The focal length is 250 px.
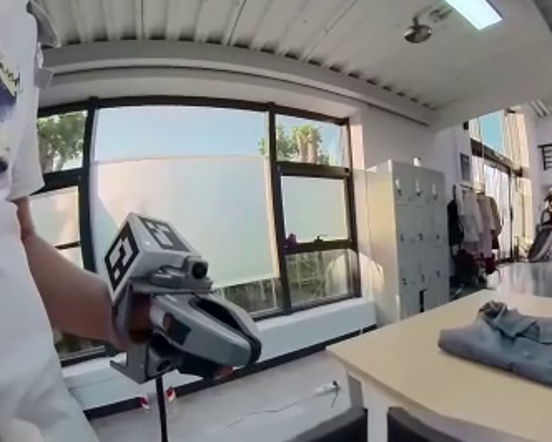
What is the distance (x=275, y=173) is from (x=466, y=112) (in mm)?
2487

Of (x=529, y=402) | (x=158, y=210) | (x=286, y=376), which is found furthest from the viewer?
(x=158, y=210)

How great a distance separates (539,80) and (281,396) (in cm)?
390.6

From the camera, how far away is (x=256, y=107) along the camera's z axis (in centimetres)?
270.4

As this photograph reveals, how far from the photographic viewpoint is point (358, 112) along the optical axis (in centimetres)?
280.5

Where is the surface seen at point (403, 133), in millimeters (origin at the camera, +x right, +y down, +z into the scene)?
(1511, -1195, 2940)

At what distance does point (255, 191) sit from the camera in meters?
2.637

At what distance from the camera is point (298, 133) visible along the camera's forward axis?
287.9 centimetres

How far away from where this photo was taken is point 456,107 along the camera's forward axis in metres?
2.694

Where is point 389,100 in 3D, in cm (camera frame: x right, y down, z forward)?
(123.4, -152.2, 279.0)

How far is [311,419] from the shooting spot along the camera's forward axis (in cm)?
124.5

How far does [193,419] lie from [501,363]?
192.5 centimetres

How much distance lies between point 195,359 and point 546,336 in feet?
2.453

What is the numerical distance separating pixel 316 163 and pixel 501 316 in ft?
8.463

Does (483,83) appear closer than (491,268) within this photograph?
Yes

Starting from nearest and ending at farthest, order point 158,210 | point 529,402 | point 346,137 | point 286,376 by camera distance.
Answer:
point 529,402, point 286,376, point 158,210, point 346,137

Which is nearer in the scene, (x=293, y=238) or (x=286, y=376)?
(x=286, y=376)

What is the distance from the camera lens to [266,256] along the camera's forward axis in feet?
8.464

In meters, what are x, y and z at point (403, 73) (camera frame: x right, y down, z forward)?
(1.226, -1.706, 2.452)

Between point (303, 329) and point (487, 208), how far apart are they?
10.440 ft

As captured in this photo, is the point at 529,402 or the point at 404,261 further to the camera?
the point at 404,261

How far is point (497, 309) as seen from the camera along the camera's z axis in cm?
50.8

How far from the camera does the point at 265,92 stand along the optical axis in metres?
2.521
